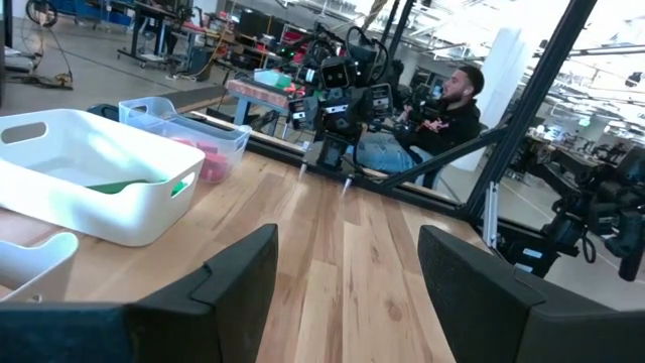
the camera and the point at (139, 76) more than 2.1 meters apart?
yes

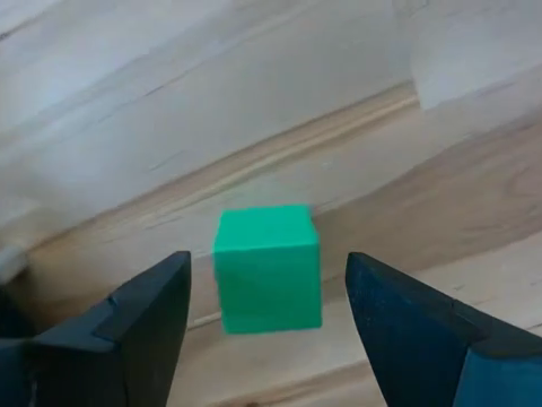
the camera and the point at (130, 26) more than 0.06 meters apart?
yes

